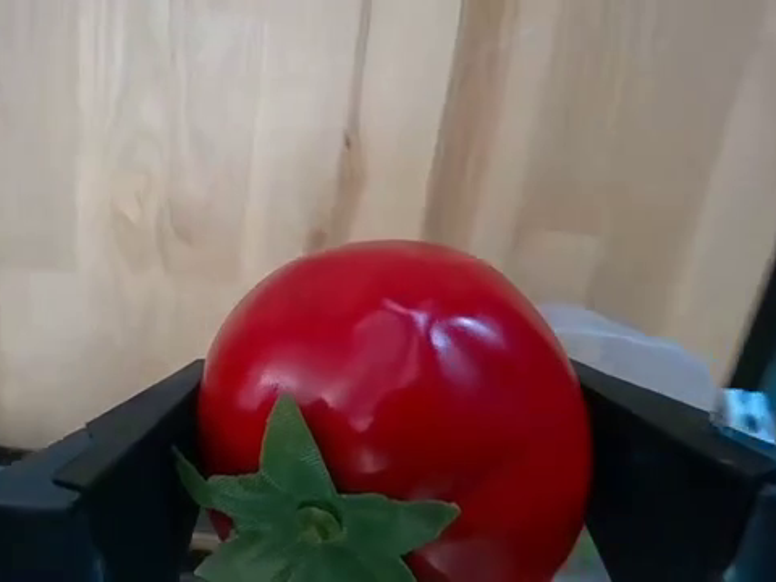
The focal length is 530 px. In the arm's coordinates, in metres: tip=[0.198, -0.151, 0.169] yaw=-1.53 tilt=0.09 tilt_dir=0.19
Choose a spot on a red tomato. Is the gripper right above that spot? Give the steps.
Red tomato: pixel (395, 403)
Where the gripper would land: (374, 387)
Offset right in the picture: about 0.000 m
Offset up in the picture: about 0.014 m (measured parallel to the ground, though from here the point appears below the landing spot)
Picture right, in the arm's axes = (cos(yaw), sin(yaw)) = (cos(-1.53), sin(-1.53)) = (0.041, -0.999)
Picture up, in the arm's axes = (-sin(yaw), cos(yaw)) = (0.999, 0.041)
Move = offset right * picture right + offset up * picture up = 0.000 * (0.041, -0.999) + 0.014 * (0.999, 0.041) = (0.014, 0.001) m
Target = tip + move = (0.198, -0.151) + (0.014, 0.001) = (0.212, -0.150) m
Distance to move = sqrt(0.014^2 + 0.001^2) = 0.014 m
Lined up (within 0.02 m)? 0.014 < 0.02, so yes
